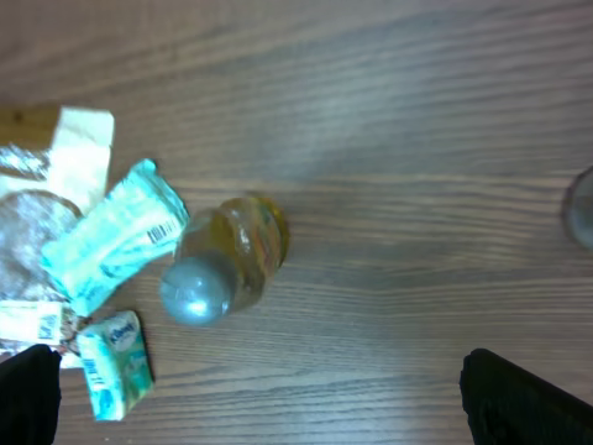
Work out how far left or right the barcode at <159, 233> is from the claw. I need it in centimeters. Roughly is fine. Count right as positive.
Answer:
-9
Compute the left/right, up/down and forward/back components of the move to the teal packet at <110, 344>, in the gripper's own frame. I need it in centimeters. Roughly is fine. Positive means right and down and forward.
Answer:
[-13, 15, 17]
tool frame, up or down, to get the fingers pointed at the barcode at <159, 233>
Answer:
down
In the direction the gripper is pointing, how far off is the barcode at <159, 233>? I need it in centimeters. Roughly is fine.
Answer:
21
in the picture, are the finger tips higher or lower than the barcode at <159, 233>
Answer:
lower
